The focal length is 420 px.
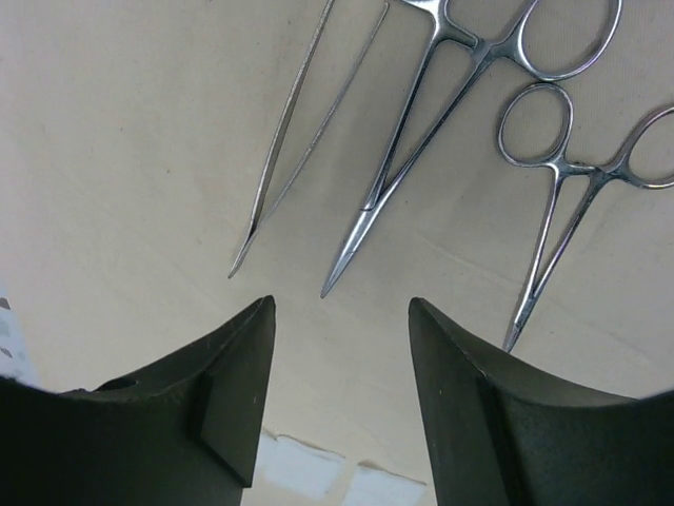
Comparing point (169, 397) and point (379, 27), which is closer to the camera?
point (169, 397)

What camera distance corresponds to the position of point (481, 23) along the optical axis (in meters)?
0.128

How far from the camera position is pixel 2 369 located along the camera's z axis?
0.340 metres

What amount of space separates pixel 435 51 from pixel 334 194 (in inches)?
2.59

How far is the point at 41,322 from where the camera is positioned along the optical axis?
282 millimetres

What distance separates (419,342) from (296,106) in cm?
9.7

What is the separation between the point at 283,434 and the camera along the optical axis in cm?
28.3

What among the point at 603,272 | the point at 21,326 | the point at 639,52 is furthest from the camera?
the point at 21,326

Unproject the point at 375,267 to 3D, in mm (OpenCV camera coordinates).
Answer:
(14, 3, 189)

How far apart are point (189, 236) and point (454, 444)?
0.533 feet

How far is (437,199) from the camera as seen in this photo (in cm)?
16.4

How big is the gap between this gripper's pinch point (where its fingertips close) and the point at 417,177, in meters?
0.059

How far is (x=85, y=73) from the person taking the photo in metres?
0.170

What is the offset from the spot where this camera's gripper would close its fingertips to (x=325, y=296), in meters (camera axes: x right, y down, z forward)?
(-0.008, 0.000, 0.056)

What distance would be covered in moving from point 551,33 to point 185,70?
13.0cm

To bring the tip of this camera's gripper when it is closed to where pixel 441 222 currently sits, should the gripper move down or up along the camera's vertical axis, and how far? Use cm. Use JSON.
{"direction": "up", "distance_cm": 3.3}

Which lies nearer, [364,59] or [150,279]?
[364,59]

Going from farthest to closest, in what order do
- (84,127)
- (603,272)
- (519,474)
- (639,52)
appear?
(84,127), (603,272), (639,52), (519,474)

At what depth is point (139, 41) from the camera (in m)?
0.158

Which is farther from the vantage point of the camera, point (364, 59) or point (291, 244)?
point (291, 244)

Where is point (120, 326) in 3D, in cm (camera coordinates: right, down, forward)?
(-14.3, 4.2, 26.2)

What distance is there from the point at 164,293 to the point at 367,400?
0.430 ft

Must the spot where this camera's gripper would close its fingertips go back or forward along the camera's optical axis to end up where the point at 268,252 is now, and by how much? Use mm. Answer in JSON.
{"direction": "forward", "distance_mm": 50}

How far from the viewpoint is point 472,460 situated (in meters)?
0.078

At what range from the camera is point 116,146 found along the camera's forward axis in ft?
0.613

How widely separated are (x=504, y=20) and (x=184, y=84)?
0.119m

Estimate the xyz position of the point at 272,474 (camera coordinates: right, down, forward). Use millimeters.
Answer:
(-57, 167, 319)
